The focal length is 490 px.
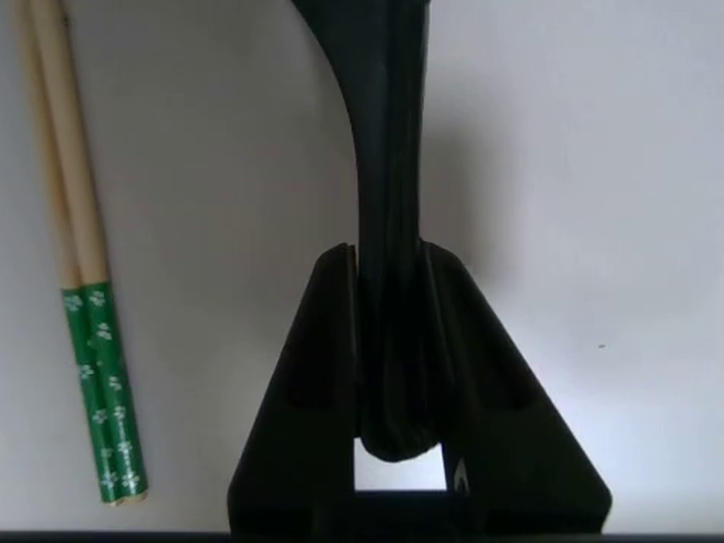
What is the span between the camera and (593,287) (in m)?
0.163

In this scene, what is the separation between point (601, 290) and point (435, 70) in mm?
88

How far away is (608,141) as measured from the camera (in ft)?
0.491

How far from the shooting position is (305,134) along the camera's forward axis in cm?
14.9

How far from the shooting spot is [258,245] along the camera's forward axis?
0.157 meters

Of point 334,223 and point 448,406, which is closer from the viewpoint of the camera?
point 448,406

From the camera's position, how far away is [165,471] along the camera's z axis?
0.174 metres

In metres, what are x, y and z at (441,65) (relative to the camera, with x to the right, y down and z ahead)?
(0.023, -0.060, 0.144)

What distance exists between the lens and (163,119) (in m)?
0.148

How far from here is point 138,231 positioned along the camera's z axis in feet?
0.508

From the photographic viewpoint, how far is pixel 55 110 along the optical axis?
14.3 centimetres

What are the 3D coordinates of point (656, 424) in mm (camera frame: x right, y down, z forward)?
(103, 54, 175)

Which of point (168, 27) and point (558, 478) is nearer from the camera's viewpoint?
point (558, 478)

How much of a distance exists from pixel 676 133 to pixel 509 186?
5.1 centimetres

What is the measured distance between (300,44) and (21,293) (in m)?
0.119

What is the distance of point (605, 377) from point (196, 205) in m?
0.147

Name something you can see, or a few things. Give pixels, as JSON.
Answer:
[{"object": "black utensil", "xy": [376, 122]}]
